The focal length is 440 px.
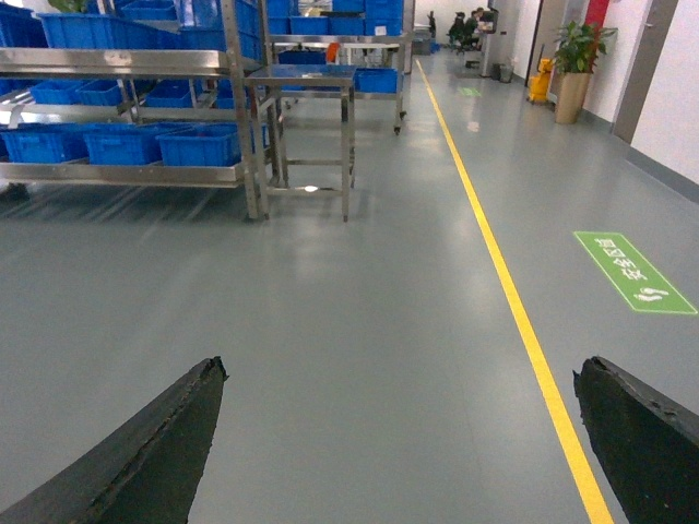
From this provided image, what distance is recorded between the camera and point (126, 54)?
1.987m

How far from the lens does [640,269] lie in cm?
212.0

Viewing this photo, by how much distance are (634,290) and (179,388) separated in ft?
7.435

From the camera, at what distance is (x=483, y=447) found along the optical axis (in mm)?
1245

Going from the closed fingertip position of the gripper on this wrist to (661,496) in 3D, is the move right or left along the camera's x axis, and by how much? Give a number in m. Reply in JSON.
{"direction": "right", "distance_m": 0.045}

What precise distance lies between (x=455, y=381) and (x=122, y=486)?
1485 millimetres

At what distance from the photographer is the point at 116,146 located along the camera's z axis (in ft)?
7.536

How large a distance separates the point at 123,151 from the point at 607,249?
2.604m

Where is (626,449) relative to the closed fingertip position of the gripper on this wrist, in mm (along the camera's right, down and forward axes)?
(44, 12, -17)

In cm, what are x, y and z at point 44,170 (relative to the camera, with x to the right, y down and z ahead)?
(-164.3, -53.3, 231.3)

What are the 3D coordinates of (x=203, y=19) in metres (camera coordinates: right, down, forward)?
(-0.819, -1.371, 2.366)

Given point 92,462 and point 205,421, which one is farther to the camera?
point 205,421

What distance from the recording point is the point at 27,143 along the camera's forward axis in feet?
7.679

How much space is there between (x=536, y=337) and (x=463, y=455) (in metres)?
0.641

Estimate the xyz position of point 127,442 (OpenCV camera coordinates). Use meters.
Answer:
(-0.037, 0.028, 0.071)

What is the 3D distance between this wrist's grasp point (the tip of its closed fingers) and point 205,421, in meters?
0.042

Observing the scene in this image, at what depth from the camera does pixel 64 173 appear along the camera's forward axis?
7.592 ft

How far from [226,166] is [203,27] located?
0.789 metres

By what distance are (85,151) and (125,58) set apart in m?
0.794

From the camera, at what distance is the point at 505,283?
1993 mm

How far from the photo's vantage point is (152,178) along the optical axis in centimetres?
230.3

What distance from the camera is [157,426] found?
0.074m
